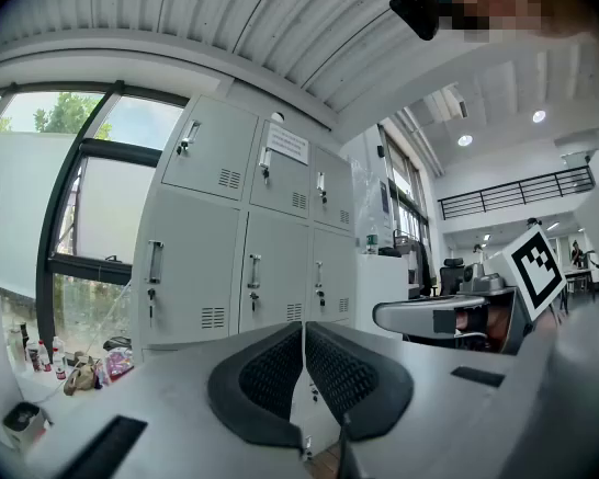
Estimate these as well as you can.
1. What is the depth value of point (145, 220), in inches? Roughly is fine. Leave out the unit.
14
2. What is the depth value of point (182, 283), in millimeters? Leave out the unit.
385
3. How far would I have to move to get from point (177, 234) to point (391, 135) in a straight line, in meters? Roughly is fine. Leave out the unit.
5.11
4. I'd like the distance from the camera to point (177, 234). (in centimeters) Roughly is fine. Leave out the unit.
39
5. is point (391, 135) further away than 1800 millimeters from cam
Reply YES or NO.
YES
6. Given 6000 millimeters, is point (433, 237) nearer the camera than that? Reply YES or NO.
YES
